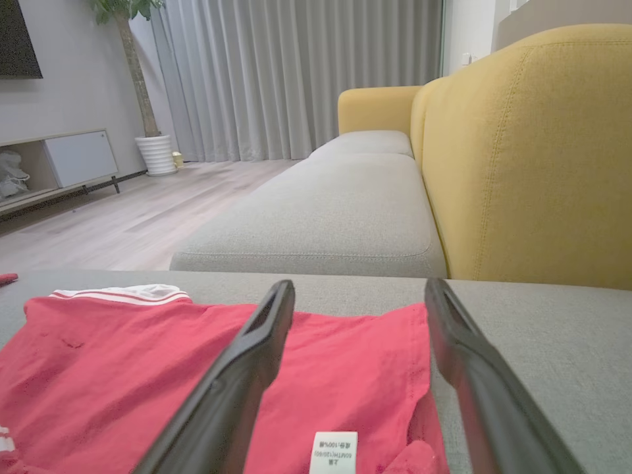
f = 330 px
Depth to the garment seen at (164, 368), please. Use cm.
About 26.5 cm.
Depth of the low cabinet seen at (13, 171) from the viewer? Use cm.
About 231.3 cm.
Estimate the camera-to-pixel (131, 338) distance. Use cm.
About 32.6 cm.
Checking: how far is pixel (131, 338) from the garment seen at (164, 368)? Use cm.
About 8.3 cm.
